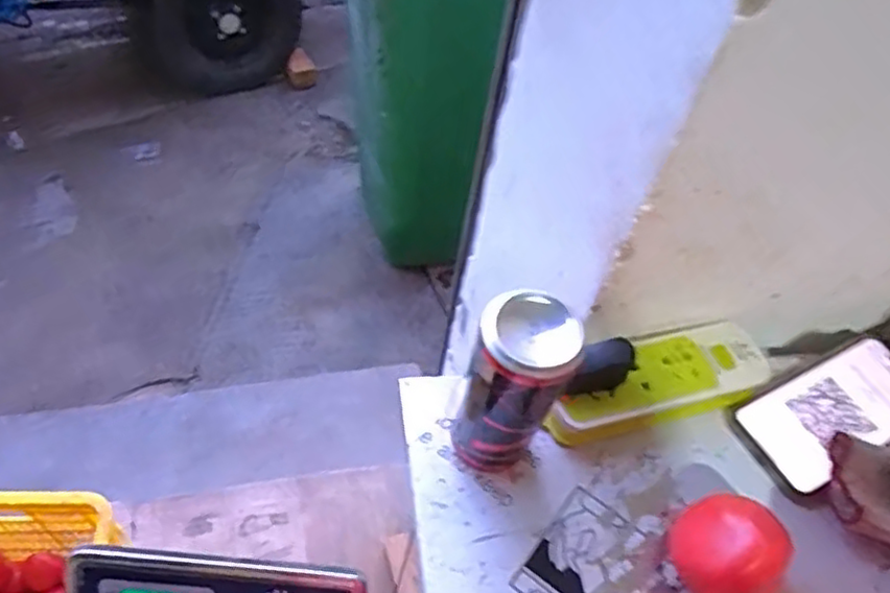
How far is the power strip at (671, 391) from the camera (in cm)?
49.5
